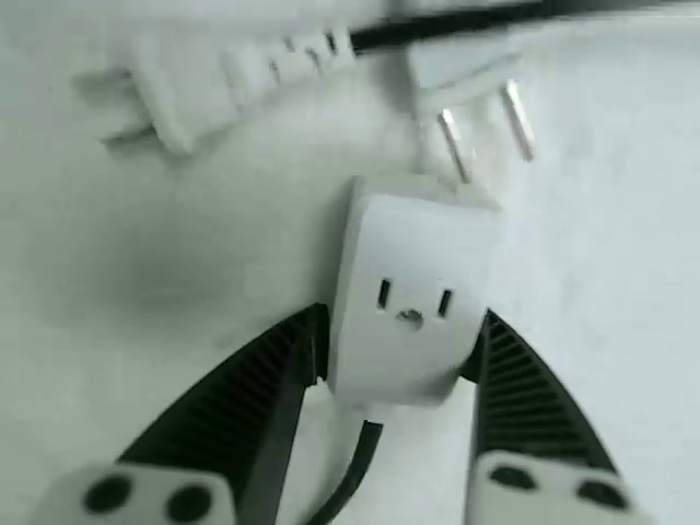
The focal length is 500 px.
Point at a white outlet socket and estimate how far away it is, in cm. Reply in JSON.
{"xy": [410, 264], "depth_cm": 10.3}
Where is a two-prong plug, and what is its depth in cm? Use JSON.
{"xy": [466, 78], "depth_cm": 9.6}
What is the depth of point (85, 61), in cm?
10.1
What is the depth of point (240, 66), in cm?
9.8
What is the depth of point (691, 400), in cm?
13.2
